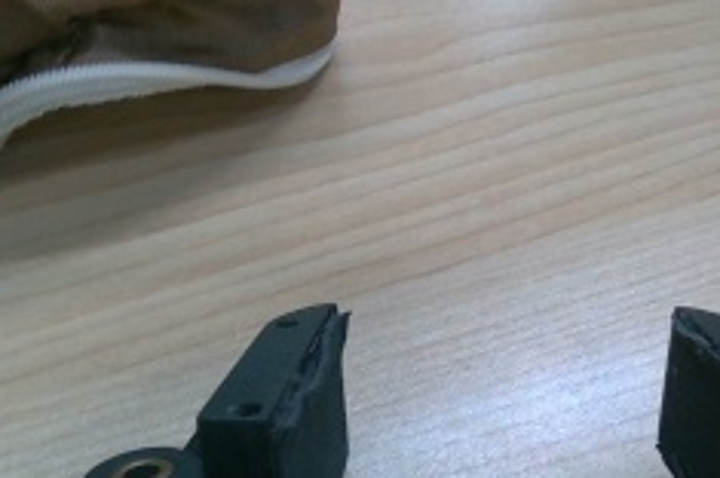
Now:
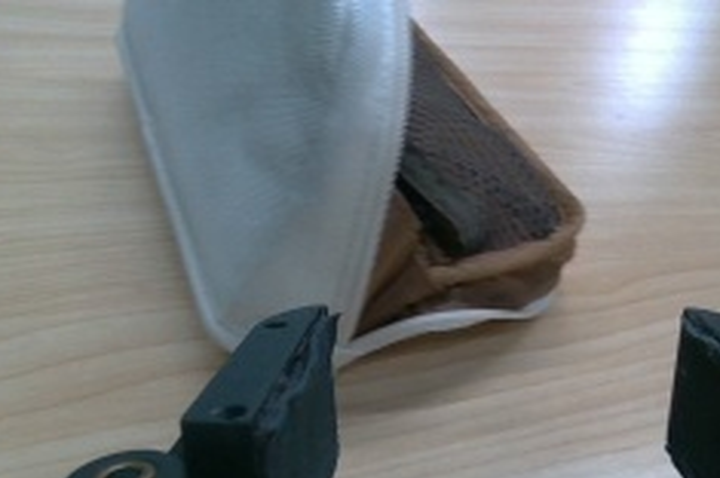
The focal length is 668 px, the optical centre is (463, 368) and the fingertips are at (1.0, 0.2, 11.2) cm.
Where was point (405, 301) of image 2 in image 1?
[2, 52]
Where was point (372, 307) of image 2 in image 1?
out of view
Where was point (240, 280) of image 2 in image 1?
out of view
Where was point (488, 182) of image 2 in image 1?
out of view
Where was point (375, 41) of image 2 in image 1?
out of view
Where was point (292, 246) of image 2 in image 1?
out of view
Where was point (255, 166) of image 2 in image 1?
out of view
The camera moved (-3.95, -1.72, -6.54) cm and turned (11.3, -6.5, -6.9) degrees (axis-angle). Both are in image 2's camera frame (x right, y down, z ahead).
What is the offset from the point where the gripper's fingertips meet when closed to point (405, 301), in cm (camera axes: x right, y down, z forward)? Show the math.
Match in image 1: (2, 52)
Lens distortion: small
Corrected for the turn = (2, 52) rotated by (-11.3, 6.5, 6.9) degrees = (161, 174)
Parallax in x = 161 − 405 = -244 px
Pixels from centre = 161 − 463 = -302 px
Depth = (focal length × move right − pixels from centre × move ahead) ÷ parallax = (668 × (-3.95) − (-302) × (-6.54)) ÷ (-244) = (-2638.6 − 1975.08) ÷ (-244) = -4613.68 ÷ (-244) = 18.9 cm
Right of the camera = (x − centre x) × depth ÷ focal length = (405 − 463) × 18.9 ÷ 668 = -1.6 cm
Down from the camera = (y − centre y) × depth ÷ focal length = (301 − 368) × 18.9 ÷ 668 = -1.9 cm
Offset = (right, down, depth) − fingertips = (-1.6, -1.9, 18.9) − (1.0, 0.2, 11.2) = (-2.6, -2.1, 7.7) cm
Is that point where the fingertips would close? no
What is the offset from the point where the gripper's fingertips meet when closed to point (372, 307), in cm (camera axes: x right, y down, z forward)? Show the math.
Match in image 1: out of view, so can't triangulate
Depth ≈ 18.5 cm
Right of the camera = (x − centre x) × depth ÷ focal length = (372 − 463) × 18.5 ÷ 668 = -2.5 cm
Down from the camera = (y − centre y) × depth ÷ focal length = (307 − 368) × 18.5 ÷ 668 = -1.7 cm
Offset = (right, down, depth) − fingertips = (-2.5, -1.7, 18.5) − (1.0, 0.2, 11.2) = (-3.5, -1.9, 7.3) cm
Is that point where the fingertips would close? no
